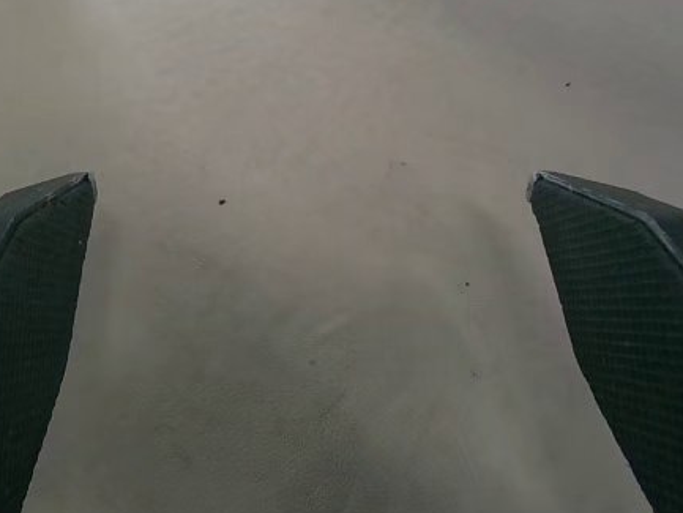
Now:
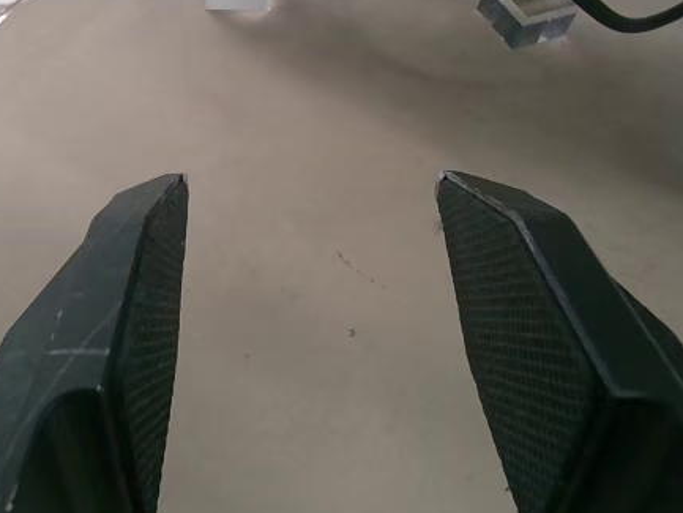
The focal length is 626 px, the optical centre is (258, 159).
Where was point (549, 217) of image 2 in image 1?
on the gripper
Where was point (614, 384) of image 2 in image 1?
on the gripper
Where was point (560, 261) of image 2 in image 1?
on the gripper
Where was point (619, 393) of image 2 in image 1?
on the gripper
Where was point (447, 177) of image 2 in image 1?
on the gripper
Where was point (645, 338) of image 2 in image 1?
on the gripper
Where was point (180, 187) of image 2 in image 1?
on the gripper
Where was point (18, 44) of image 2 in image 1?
out of view
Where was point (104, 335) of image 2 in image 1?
on the gripper
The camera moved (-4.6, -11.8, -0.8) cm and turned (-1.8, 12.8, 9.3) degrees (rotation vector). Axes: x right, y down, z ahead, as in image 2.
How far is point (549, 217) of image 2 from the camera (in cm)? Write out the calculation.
In image 1: it moves with the camera, so can't triangulate
Depth ≈ 7.6 cm
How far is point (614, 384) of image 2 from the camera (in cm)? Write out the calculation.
In image 1: it moves with the camera, so can't triangulate
Depth ≈ 5.7 cm
